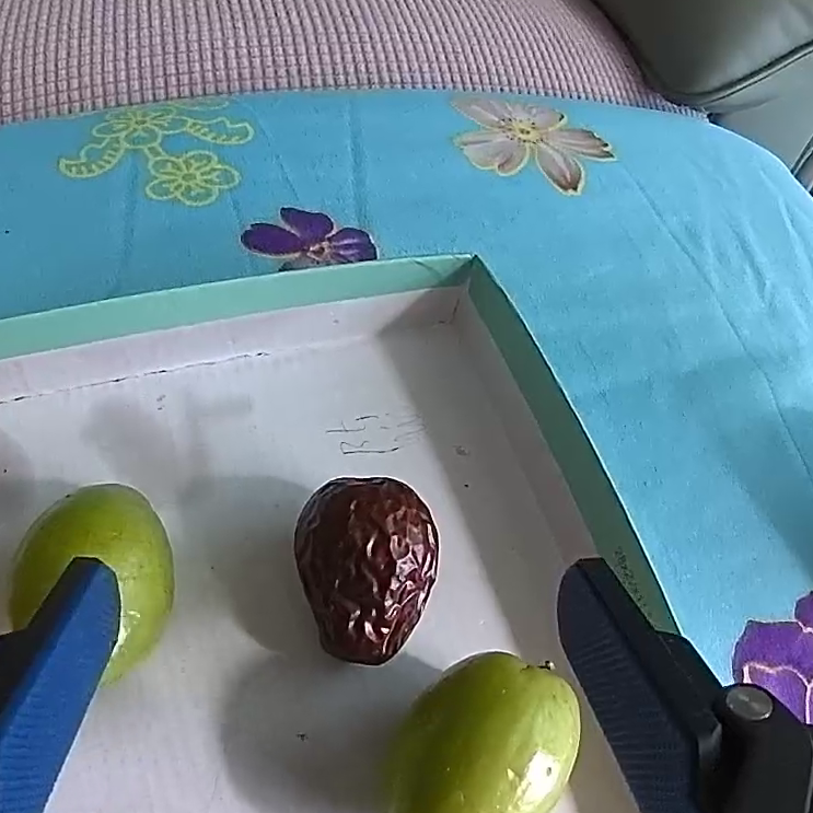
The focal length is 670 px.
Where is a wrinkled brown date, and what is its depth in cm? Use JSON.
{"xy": [364, 533], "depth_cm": 14.6}
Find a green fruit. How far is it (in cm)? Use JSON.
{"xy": [479, 765], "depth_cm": 11.3}
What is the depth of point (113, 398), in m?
0.19
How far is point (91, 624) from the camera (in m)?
0.10
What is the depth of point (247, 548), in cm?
17.2
